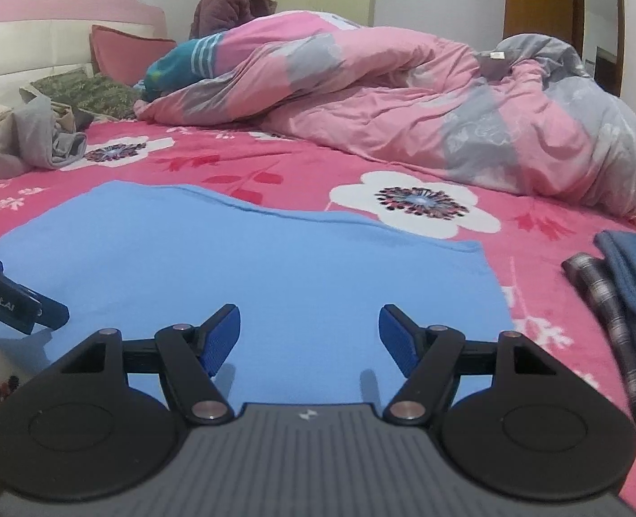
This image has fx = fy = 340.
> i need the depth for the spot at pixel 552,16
Around 1550 mm.
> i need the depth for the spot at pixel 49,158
Around 448 mm.
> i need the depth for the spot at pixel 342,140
Around 662 mm.
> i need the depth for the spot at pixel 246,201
Around 381 mm.
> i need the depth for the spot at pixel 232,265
Around 265 mm.
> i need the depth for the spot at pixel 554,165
Around 515 mm.
